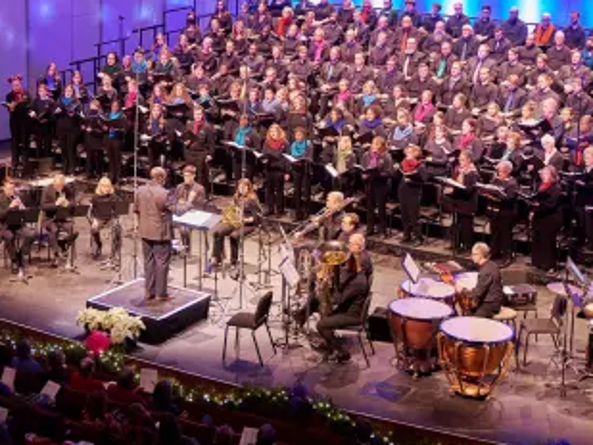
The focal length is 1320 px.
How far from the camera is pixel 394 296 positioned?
13.5m

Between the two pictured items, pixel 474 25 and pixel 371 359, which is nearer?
pixel 371 359

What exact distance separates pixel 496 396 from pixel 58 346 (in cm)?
381

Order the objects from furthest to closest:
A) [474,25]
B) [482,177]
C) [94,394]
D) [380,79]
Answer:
[474,25] → [380,79] → [482,177] → [94,394]

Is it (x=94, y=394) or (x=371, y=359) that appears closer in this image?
(x=94, y=394)

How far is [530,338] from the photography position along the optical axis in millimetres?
12495

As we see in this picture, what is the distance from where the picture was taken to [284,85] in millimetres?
17393

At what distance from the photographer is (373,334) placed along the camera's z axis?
11.5 m

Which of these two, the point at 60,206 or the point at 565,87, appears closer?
the point at 60,206

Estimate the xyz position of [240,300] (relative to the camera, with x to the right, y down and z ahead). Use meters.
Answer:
(-0.56, 0.77, 13.16)

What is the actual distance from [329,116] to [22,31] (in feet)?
20.3

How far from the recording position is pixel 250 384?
11.1 meters

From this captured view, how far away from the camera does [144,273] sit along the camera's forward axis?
42.8ft

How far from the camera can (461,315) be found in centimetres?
1131

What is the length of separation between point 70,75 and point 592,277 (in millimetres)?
8132

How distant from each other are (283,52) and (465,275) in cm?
854

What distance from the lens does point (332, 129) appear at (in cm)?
1542

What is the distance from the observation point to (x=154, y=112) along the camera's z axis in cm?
1611

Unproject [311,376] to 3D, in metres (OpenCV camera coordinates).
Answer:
(0.13, 1.31, 11.40)

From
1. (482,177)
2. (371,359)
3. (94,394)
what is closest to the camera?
(94,394)

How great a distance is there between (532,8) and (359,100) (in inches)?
291

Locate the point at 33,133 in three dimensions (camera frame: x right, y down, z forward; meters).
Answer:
(-3.52, -1.19, 17.44)

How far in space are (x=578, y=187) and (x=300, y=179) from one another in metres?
3.31
